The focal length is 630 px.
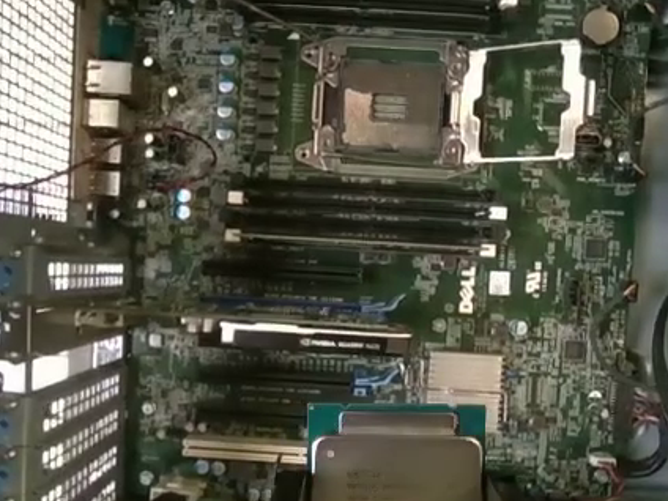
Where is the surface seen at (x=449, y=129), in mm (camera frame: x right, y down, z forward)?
(65, -67, 355)

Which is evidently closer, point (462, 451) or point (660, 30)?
point (462, 451)

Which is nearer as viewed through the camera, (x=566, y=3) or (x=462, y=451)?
(x=462, y=451)

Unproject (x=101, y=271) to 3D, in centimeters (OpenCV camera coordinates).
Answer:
(-12.0, 1.1, 32.3)

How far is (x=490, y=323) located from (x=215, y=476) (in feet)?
0.60

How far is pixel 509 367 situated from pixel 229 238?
17.5 cm

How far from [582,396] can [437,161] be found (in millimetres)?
159

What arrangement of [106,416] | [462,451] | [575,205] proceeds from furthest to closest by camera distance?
[575,205] → [106,416] → [462,451]

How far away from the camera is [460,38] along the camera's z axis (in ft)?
1.18

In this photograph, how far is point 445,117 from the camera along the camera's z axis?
0.35 metres

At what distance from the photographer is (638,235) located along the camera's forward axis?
36.8 cm

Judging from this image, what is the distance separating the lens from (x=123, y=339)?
35.7cm

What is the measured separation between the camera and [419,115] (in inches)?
14.05

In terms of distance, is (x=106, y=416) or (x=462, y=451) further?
(x=106, y=416)

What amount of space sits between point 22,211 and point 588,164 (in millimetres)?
294

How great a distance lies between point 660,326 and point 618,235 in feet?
0.20

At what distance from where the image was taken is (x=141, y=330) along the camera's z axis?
0.36 meters

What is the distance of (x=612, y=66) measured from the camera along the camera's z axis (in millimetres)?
357

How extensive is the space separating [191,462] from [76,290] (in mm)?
127

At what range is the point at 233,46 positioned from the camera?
1.195ft

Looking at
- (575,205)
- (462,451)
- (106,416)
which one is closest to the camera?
(462,451)

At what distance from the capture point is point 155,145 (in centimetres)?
35.9

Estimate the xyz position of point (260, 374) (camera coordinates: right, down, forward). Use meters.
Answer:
(-0.042, 0.072, 0.357)
